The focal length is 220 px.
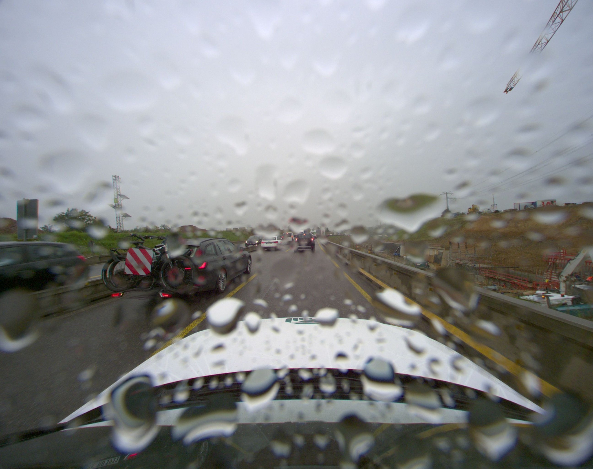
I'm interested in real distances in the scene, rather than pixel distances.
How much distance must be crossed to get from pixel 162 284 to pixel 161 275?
188 mm

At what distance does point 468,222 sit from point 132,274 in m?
89.2

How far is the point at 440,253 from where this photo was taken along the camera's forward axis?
212ft

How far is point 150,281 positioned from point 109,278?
23.7 inches

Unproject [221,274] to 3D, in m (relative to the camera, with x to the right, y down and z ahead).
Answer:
(-1.75, 0.90, 4.92)

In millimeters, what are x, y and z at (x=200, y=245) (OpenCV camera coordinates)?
(-2274, 282, 5037)

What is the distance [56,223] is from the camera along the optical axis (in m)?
3.55

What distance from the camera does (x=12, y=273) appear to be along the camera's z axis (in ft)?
10.8

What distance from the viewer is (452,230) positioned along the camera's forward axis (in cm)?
7456

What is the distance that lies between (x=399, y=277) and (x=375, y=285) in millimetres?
1516

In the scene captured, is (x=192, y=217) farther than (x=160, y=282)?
Yes

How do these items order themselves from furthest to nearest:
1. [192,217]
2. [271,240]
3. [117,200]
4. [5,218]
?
[117,200] → [5,218] → [271,240] → [192,217]

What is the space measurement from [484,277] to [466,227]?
79.5 metres

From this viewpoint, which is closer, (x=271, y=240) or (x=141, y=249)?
(x=141, y=249)

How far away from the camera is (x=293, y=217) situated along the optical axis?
18.1 meters

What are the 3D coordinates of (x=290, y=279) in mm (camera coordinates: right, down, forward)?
(-328, 1545, 7515)

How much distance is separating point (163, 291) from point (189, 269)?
575 millimetres

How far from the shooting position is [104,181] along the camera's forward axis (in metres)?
3.87

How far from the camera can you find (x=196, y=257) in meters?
4.53

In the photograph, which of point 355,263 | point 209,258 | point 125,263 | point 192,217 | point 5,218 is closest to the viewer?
point 125,263

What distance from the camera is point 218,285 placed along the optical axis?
4902mm

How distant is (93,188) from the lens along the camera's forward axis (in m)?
3.80

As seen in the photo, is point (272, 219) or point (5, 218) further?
point (5, 218)
